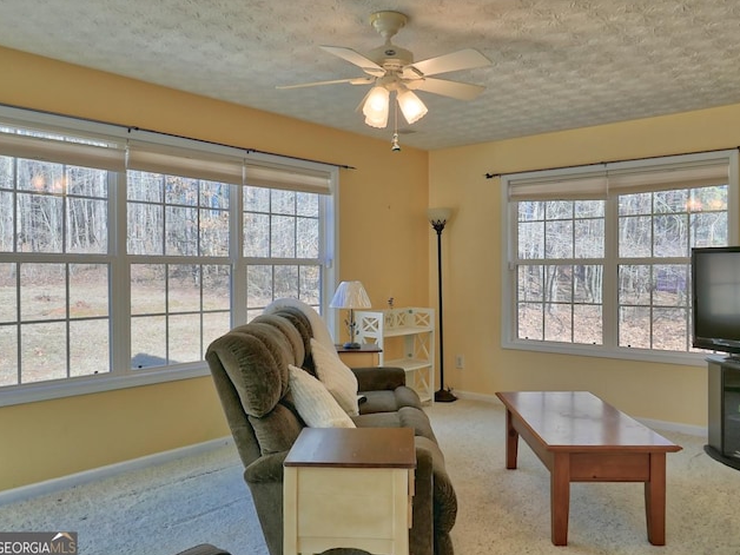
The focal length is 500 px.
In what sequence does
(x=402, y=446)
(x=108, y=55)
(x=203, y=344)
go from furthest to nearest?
1. (x=203, y=344)
2. (x=108, y=55)
3. (x=402, y=446)

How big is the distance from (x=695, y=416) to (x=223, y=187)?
3971mm

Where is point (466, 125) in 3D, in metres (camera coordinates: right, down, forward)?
(0.80, -1.27, 4.18)

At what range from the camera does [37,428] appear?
281 centimetres

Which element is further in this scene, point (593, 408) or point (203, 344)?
point (203, 344)

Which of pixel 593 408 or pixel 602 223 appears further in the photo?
pixel 602 223

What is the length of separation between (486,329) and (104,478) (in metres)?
3.36

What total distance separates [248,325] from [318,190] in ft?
7.27

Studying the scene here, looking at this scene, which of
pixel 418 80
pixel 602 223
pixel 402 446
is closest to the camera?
pixel 402 446

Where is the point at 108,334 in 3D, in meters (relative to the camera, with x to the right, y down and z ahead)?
(-1.63, 0.35, 3.13)

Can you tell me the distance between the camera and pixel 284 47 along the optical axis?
2.66 metres

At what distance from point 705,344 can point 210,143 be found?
3690mm

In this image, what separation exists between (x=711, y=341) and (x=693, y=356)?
48cm

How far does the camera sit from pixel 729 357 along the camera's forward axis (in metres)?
3.34

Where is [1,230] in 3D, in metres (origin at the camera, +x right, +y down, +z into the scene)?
(-2.01, -0.26, 2.74)

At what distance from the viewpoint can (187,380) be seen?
3.45 m

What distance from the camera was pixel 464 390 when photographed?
4.99 m

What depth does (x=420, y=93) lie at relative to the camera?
11.3 feet

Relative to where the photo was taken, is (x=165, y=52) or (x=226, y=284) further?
(x=226, y=284)

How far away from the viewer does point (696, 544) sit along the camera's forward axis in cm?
230

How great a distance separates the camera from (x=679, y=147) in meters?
3.86

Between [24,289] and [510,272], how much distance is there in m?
3.78

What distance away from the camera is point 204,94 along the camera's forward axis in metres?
3.45
